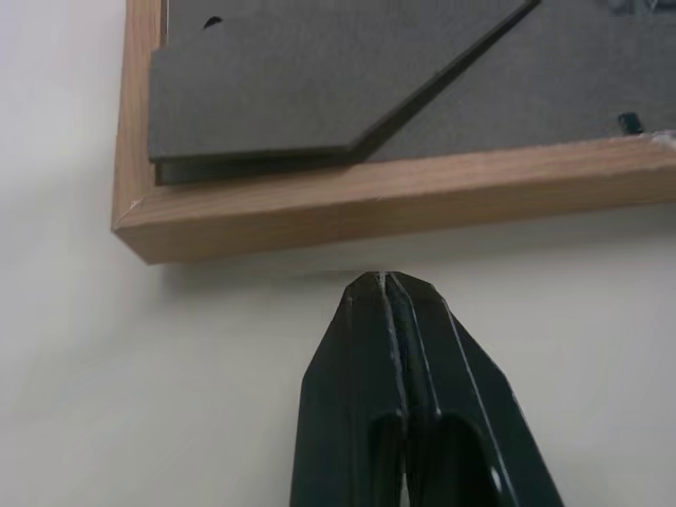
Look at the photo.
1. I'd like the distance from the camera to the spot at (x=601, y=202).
Depth: 10.3 centimeters.
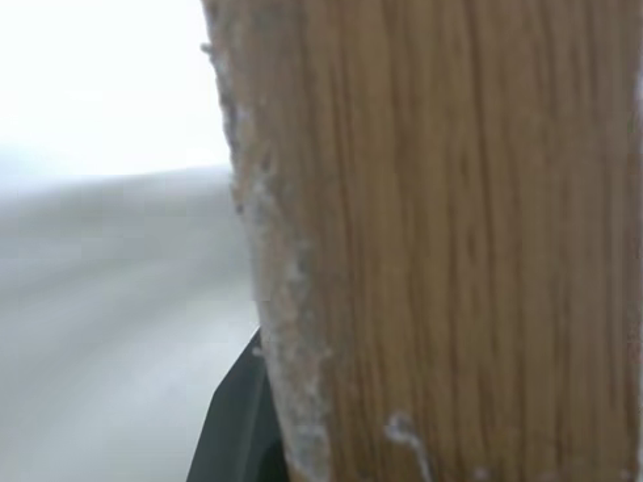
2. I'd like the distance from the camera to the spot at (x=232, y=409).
Depth: 6.9 centimeters.
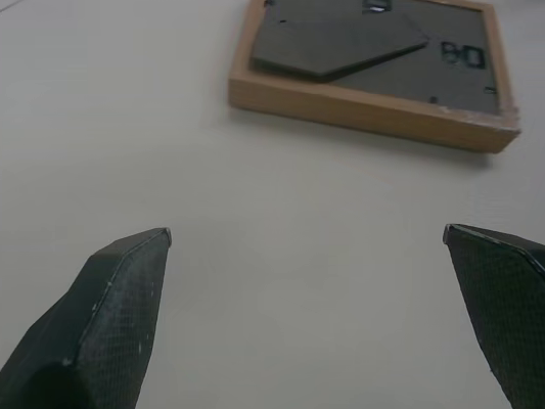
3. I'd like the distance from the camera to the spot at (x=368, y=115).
Depth: 22.0 centimeters.
